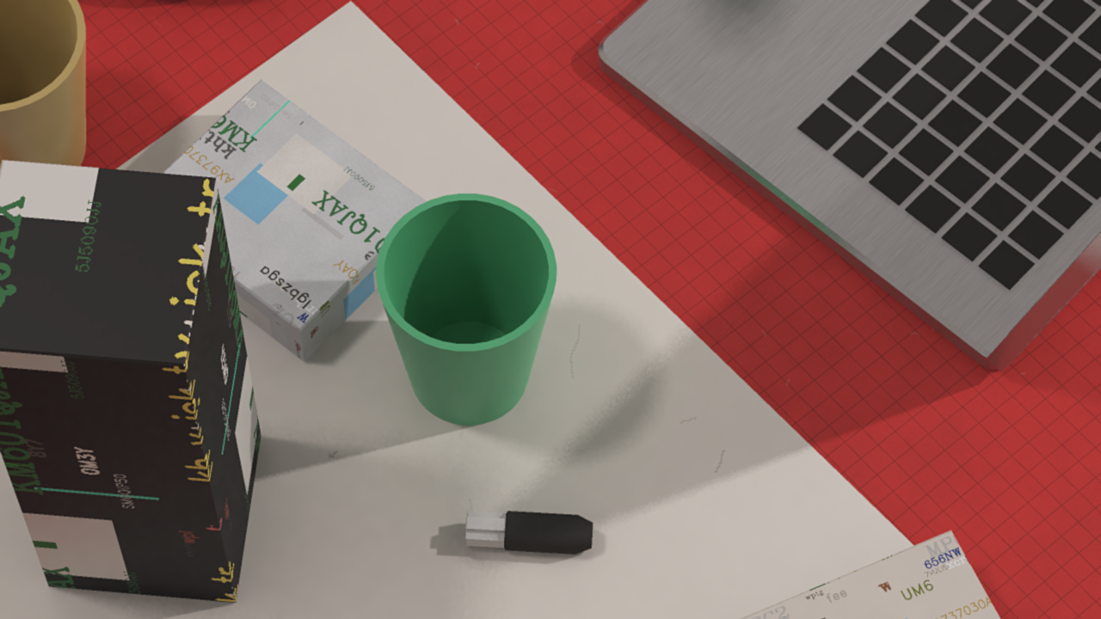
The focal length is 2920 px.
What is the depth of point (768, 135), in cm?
119.8
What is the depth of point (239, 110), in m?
1.18
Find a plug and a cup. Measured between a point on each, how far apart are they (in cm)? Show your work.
Plug: at (529, 531), depth ~ 111.1 cm
Cup: at (467, 297), depth ~ 115.1 cm
Offset in the image plane ~ 9.2 cm
Depth offset = 115.1 - 111.1 = 4.0 cm
Total distance = sqrt(offset in the image plane**2 + depth offset**2) = sqrt(9.2**2 + 4.0**2) = 10.0 cm
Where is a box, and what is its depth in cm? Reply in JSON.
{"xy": [296, 216], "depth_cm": 115.9}
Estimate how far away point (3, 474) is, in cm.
113.4
